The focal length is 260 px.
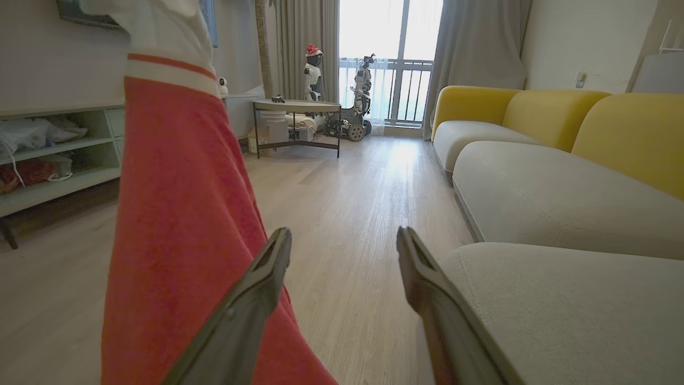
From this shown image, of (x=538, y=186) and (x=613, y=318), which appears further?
(x=538, y=186)

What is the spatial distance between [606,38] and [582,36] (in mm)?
337

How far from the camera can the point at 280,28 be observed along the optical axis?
11.626 ft

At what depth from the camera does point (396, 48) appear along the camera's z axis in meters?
3.795

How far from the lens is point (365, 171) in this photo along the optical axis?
2124 millimetres

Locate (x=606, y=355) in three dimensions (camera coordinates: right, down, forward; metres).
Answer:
(0.273, 0.170, 0.258)

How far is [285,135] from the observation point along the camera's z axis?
102.85 inches

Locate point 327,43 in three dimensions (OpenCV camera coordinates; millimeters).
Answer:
(-178, -1994, 3551)

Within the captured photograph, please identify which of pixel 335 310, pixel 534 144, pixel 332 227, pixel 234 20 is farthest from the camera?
pixel 234 20

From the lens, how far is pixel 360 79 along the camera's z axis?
3.372 metres

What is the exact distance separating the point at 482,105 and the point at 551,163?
6.175 ft

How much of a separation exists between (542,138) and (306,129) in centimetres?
219.1

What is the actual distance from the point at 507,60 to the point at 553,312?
3774 mm

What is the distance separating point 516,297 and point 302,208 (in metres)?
1.182

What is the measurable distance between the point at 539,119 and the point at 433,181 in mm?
880

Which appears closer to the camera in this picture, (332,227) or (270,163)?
(332,227)

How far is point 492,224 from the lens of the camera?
2.988ft

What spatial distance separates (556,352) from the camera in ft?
0.891

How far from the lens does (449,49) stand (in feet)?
11.239

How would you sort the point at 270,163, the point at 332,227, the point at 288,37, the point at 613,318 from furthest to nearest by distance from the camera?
1. the point at 288,37
2. the point at 270,163
3. the point at 332,227
4. the point at 613,318

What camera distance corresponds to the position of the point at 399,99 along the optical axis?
400.1cm

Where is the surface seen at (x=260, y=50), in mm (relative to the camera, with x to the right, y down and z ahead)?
(-924, -1623, 3040)
